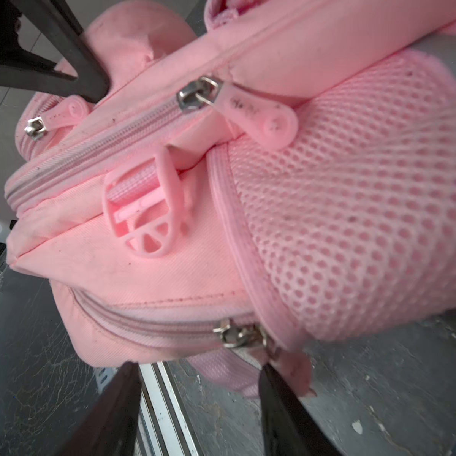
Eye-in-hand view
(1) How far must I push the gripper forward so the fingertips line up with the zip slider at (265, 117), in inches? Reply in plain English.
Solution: Moving straight along its axis, the tool tip reaches the level of the zip slider at (265, 117) after 1.1 in.
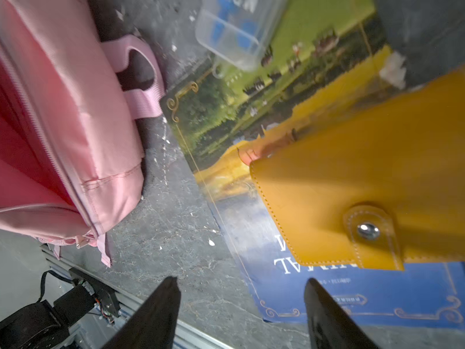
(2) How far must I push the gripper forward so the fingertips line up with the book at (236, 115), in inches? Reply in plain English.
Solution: Moving straight along its axis, the tool tip reaches the level of the book at (236, 115) after 3.1 in.
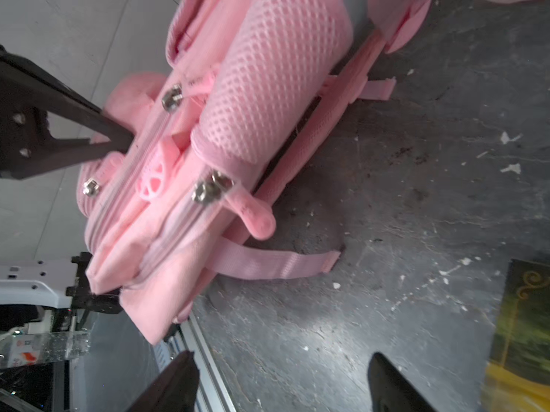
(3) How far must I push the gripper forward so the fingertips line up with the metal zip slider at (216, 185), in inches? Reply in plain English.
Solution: Moving straight along its axis, the tool tip reaches the level of the metal zip slider at (216, 185) after 2.5 in.
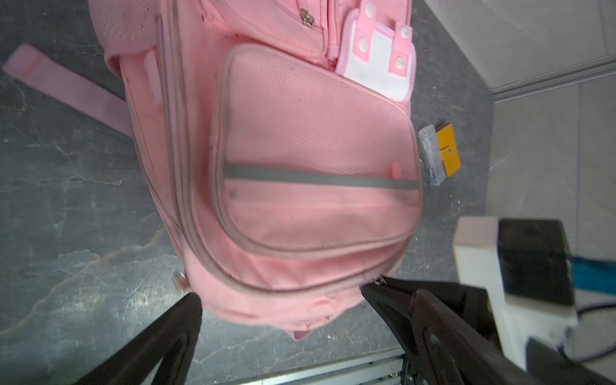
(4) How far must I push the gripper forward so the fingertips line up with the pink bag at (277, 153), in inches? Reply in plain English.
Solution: Moving straight along its axis, the tool tip reaches the level of the pink bag at (277, 153) after 3.3 in.
